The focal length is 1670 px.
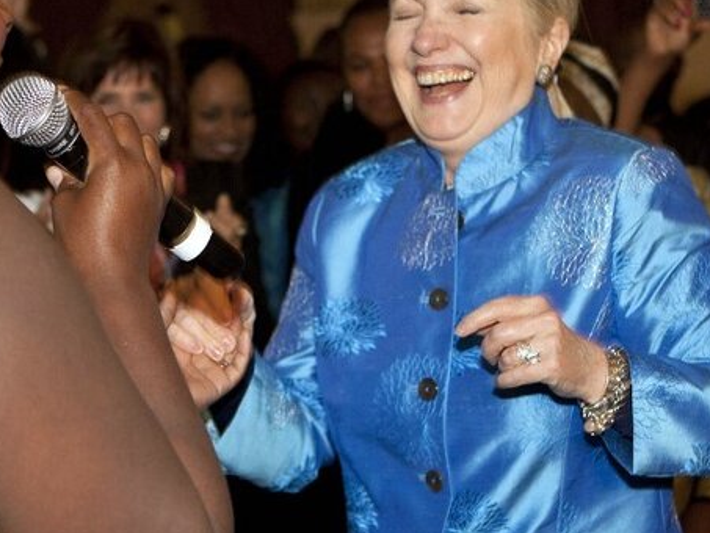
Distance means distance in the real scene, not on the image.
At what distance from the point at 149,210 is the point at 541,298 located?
47cm

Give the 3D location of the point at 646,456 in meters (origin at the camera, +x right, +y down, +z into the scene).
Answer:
(0.31, 0.20, 1.81)

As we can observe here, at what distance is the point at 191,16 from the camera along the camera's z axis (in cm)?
1051

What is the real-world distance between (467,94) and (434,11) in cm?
11

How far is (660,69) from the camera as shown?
11.9 ft

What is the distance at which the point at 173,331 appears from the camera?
77.8 inches

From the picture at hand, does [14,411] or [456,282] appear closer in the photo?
[14,411]

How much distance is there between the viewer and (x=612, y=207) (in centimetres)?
193

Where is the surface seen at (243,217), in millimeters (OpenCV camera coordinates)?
(-248, -110, 3715)

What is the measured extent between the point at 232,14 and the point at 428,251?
867 centimetres

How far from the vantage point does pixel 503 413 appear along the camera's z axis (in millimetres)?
1927

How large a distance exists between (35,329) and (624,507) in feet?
3.24

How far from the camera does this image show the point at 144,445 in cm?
120

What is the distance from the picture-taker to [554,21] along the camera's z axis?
6.96 ft

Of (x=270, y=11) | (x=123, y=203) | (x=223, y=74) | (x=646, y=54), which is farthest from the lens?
(x=270, y=11)

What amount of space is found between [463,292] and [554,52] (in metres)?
0.36

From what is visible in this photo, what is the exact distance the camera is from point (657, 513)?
1.98m

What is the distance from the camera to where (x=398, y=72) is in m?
2.09

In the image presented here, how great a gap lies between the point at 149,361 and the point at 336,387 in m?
0.75

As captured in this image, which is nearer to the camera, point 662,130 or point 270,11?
point 662,130

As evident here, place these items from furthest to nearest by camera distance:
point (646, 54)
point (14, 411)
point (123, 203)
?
1. point (646, 54)
2. point (123, 203)
3. point (14, 411)

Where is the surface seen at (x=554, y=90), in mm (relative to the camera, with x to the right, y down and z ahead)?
(268, -238, 2286)
